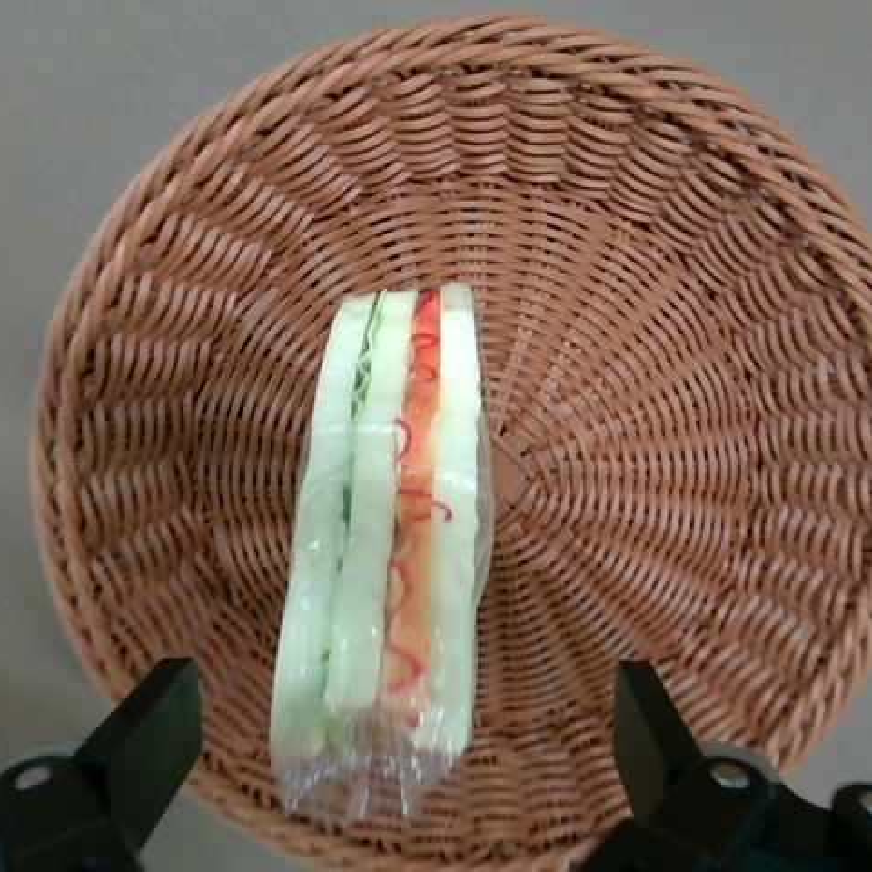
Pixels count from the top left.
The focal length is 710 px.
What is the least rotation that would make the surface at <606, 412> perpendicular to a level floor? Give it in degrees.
81
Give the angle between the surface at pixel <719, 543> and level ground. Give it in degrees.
12
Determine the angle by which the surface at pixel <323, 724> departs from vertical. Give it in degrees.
72
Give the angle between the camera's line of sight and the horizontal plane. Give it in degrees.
82
